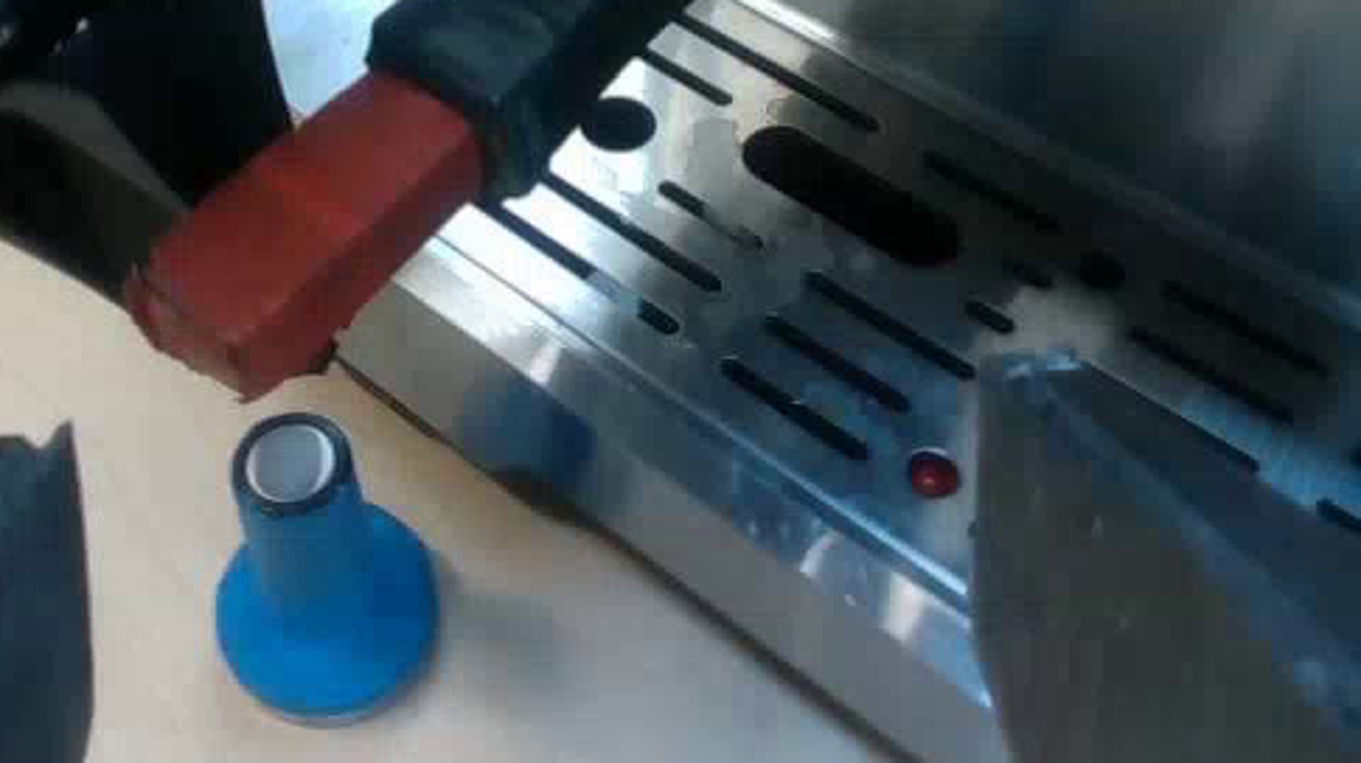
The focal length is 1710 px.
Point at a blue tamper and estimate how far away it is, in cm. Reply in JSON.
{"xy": [318, 579], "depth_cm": 35.3}
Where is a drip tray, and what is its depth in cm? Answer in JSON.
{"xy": [829, 270], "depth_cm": 38.5}
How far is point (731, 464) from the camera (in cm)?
35.6
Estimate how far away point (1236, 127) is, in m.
0.368
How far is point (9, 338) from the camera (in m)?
0.454
